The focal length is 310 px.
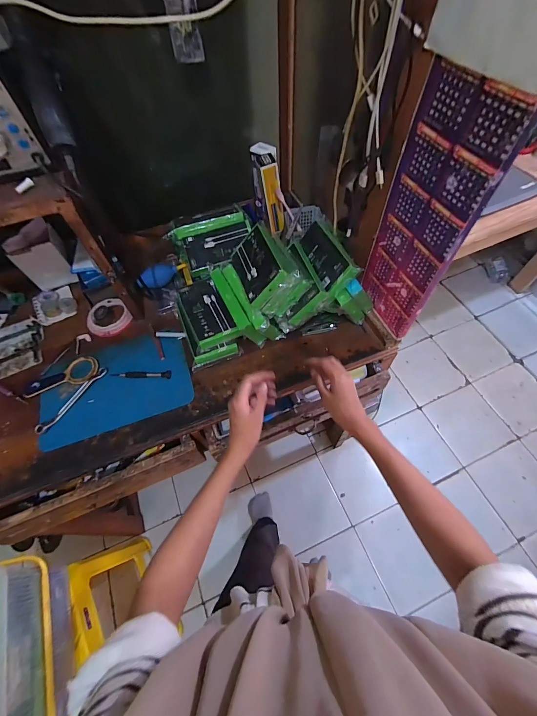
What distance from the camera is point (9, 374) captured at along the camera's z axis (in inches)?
24.91

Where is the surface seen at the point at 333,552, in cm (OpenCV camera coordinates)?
(23.3, 69.3, 109.2)

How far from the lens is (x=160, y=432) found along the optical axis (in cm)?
56.9

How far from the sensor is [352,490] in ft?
3.897

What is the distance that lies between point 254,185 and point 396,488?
0.743 metres

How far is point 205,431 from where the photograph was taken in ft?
1.986

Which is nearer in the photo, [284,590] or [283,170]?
[284,590]

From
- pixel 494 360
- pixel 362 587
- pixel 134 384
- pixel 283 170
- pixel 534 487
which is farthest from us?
pixel 494 360

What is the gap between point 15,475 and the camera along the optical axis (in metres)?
0.535

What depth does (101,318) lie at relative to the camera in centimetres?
68.8

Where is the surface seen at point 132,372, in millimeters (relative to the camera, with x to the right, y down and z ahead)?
(-279, 29, 625)

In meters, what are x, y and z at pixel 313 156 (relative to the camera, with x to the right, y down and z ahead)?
(0.113, -0.505, 0.764)

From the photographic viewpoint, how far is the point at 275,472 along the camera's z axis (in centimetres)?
124.9

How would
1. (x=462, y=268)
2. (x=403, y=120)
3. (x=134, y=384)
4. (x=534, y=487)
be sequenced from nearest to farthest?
(x=403, y=120) < (x=134, y=384) < (x=534, y=487) < (x=462, y=268)

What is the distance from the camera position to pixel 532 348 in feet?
4.948

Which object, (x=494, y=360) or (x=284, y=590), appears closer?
(x=284, y=590)

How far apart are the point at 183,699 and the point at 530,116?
543 mm

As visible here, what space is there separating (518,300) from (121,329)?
1.903 m

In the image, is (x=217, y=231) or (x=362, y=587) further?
(x=362, y=587)

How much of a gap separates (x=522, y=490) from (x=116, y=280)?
1.599 m

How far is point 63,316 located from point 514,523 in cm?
166.0

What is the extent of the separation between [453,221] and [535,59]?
15.6cm

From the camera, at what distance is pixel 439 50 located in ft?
1.109
